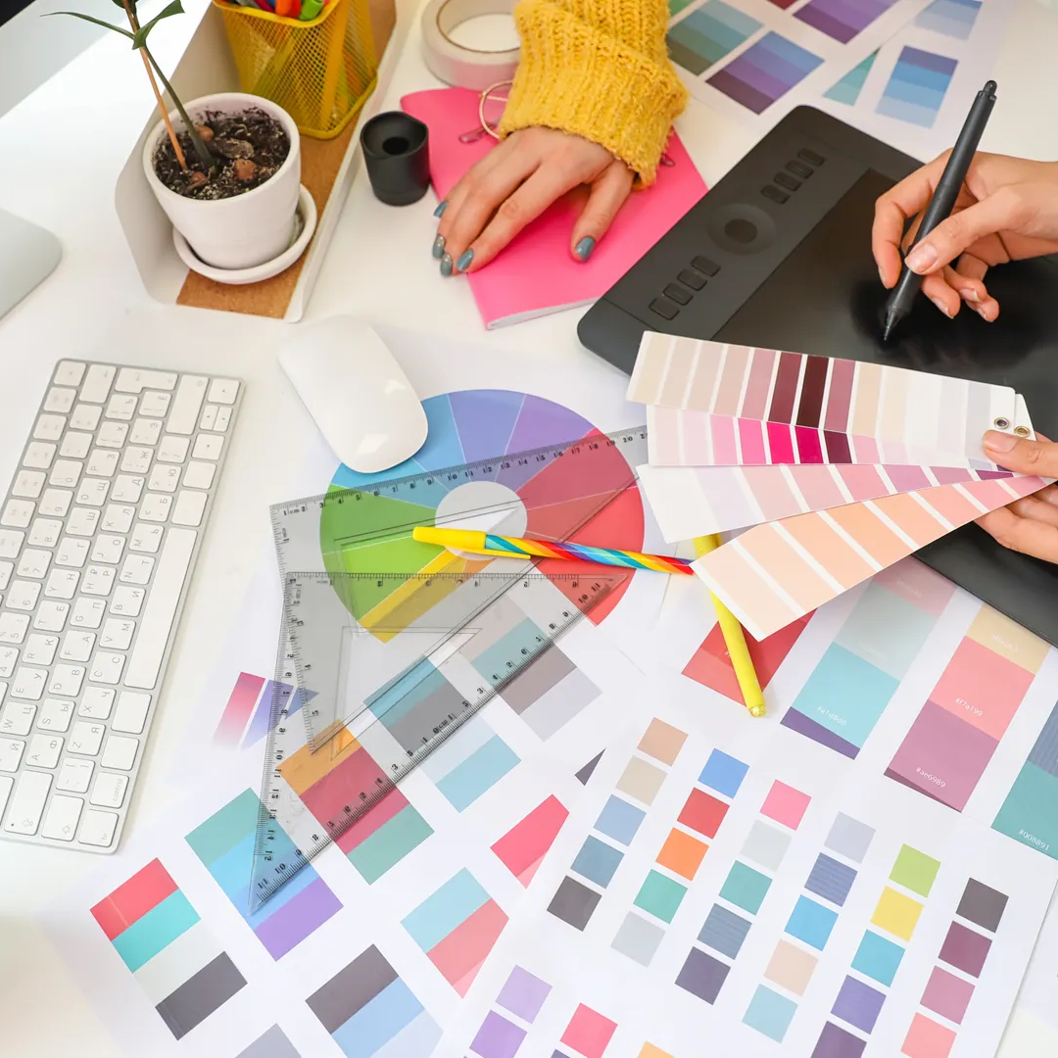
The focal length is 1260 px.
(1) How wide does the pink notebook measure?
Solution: around 5.6 inches
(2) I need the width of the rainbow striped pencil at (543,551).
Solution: around 0.3 inches
